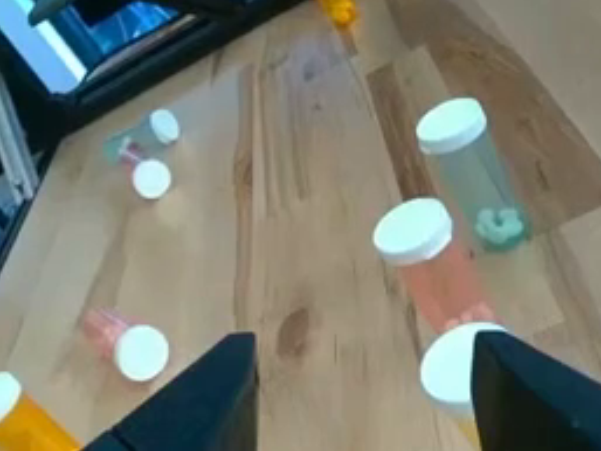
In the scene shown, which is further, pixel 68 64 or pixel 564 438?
pixel 68 64

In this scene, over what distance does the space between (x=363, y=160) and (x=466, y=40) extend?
0.112 m

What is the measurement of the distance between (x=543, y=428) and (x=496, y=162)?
0.229 m

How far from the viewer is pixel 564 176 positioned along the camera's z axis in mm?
326

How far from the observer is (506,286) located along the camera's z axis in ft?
0.966

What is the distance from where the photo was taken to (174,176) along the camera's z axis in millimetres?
543

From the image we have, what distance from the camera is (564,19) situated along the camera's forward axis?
42.6 cm

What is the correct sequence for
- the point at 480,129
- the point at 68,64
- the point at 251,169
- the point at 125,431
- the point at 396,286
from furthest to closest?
the point at 68,64
the point at 251,169
the point at 396,286
the point at 480,129
the point at 125,431

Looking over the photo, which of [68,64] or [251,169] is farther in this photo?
[68,64]

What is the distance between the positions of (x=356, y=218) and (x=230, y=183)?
5.05 inches

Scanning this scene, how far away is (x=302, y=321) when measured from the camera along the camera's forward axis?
34.4 cm

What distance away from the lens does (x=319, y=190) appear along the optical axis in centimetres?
42.6

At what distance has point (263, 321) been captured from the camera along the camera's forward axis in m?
0.359

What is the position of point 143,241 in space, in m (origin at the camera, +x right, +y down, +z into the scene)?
(-0.100, 0.011, 0.490)

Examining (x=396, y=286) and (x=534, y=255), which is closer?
(x=534, y=255)

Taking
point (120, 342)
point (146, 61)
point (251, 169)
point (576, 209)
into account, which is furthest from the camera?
point (146, 61)

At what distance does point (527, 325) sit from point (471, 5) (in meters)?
0.292

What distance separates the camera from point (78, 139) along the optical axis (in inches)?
28.70

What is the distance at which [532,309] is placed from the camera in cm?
28.0

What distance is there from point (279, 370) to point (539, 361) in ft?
0.789

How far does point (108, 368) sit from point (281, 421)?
0.135 metres

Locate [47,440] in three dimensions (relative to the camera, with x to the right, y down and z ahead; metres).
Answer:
(-0.108, 0.092, 0.324)

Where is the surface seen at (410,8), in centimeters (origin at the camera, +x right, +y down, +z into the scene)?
(8.1, -15.9, 55.5)
